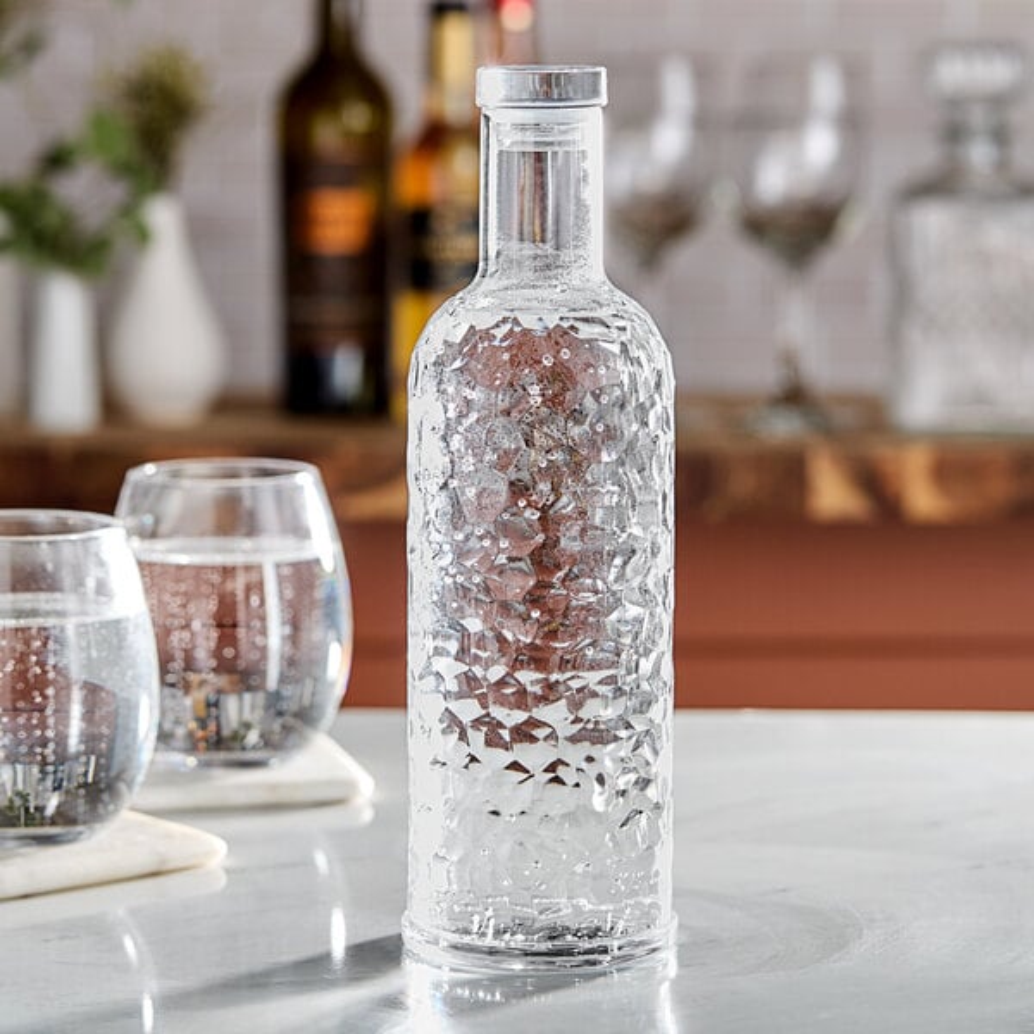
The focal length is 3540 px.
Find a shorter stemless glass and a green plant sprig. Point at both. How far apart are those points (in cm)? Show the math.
Shorter stemless glass: pixel (240, 604), depth ≈ 127.8 cm
Green plant sprig: pixel (161, 105), depth ≈ 238.9 cm
Difference across the image ≈ 33.9 cm
Depth difference = 238.9 − 127.8 = 111.1 cm
Distance = √(difference across the image² + depth difference²) = √(33.9² + 111.1²) = 116.2 cm
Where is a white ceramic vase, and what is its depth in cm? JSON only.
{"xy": [166, 328], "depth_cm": 236.6}
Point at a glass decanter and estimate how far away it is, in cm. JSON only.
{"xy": [541, 569], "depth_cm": 112.8}
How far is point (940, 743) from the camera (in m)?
1.370
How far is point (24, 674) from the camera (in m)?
1.173
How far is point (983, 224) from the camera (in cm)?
225.1
